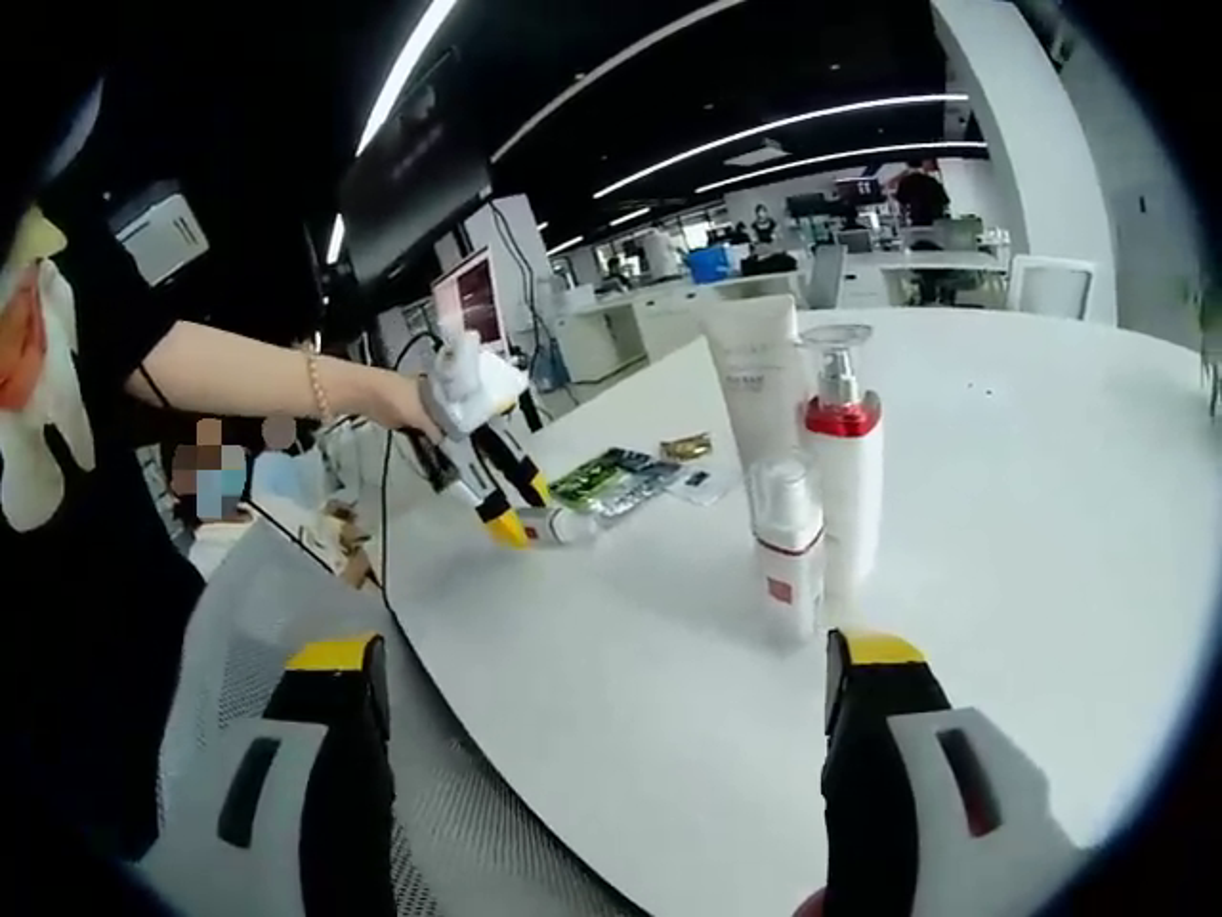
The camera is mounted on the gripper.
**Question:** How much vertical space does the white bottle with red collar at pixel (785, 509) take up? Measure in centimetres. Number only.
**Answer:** 12.2

